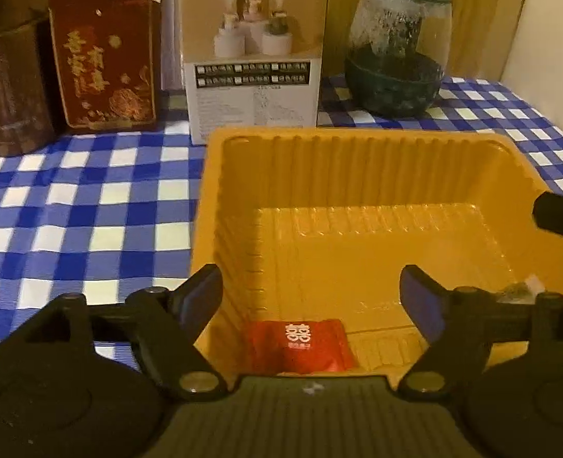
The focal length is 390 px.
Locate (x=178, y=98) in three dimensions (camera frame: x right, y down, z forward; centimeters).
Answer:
(-13.5, -16.4, 46.1)

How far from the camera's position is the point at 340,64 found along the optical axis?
0.498 metres

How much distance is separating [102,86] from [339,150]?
25.5cm

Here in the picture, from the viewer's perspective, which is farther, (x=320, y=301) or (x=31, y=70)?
(x=31, y=70)

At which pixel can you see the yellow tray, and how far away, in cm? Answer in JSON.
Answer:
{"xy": [364, 156], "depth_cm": 31.1}

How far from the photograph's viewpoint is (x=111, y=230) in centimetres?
30.2

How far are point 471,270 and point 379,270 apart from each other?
8.0 centimetres

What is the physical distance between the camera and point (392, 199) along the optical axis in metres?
0.336

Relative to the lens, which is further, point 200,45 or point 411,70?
point 411,70

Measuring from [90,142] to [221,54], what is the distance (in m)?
0.180

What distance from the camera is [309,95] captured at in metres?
0.369

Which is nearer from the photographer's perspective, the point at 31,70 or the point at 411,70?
the point at 31,70

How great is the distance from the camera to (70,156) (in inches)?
14.26

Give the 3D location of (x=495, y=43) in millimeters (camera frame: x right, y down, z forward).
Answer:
(366, -309, 529)

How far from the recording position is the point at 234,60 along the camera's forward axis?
0.332m

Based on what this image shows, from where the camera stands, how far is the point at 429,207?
1.115 feet

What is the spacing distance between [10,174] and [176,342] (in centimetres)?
37.7

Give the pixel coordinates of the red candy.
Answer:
(297,344)

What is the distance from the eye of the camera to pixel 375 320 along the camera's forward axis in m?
0.261
